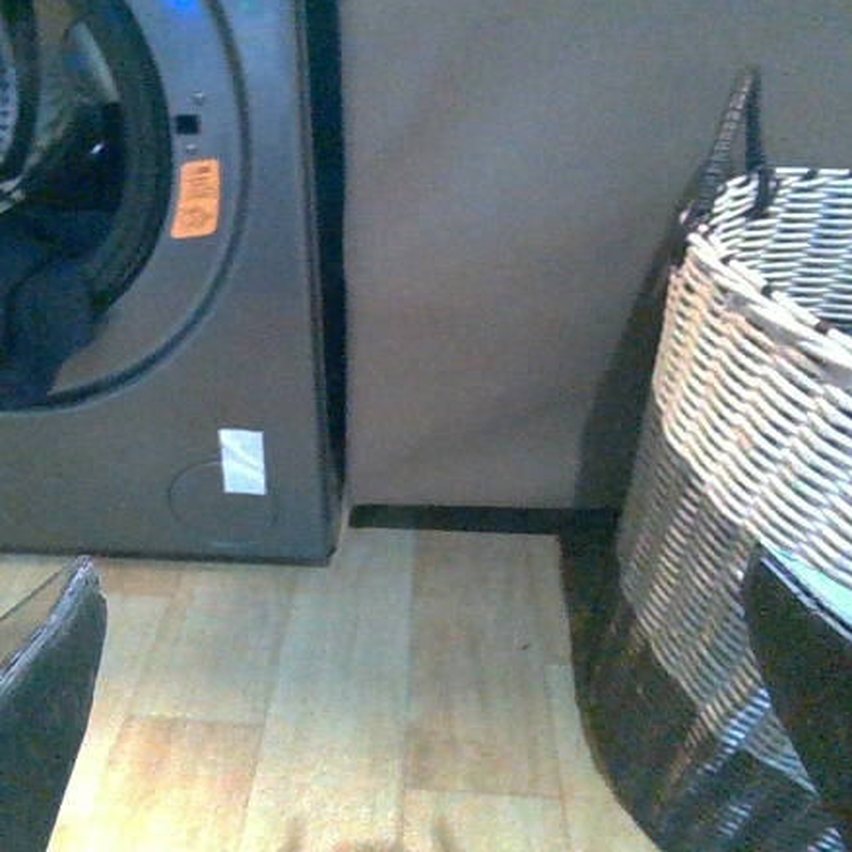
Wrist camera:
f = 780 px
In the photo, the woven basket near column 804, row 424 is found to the right of the gripper.
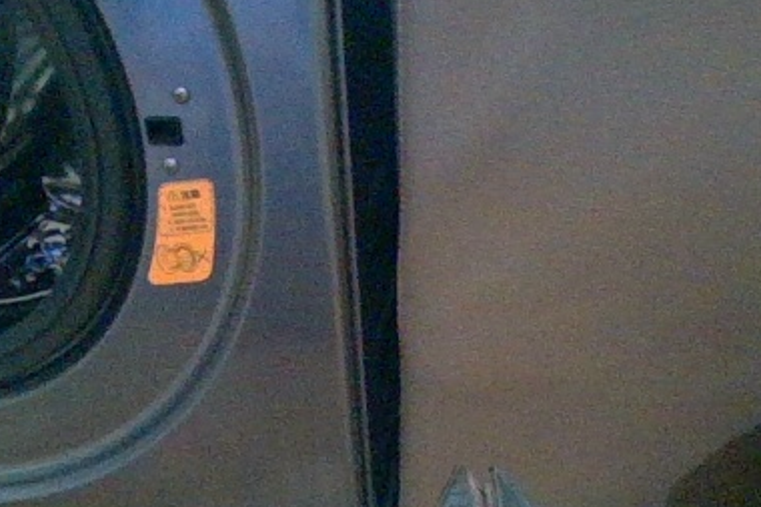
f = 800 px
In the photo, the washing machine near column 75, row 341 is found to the left of the gripper.
